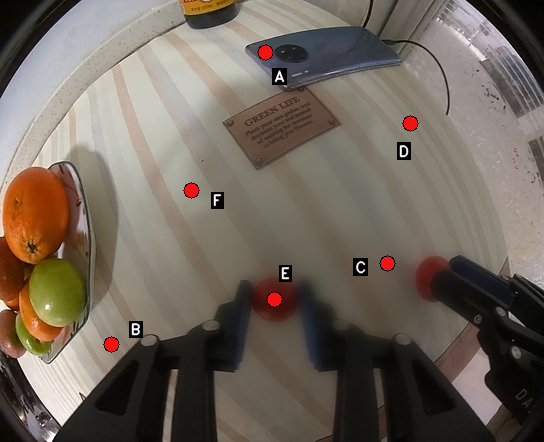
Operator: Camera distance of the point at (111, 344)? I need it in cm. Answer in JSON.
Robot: {"answer_cm": 12.4}
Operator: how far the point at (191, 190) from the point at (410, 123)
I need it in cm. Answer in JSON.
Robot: {"answer_cm": 19.1}
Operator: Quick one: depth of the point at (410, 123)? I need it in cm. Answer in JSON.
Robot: {"answer_cm": 13.8}
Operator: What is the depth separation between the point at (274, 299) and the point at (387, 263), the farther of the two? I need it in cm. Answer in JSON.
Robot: {"answer_cm": 2.2}
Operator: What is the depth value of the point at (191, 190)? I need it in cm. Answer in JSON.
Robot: {"answer_cm": 13.2}
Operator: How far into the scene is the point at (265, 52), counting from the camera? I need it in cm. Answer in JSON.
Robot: {"answer_cm": 13.3}
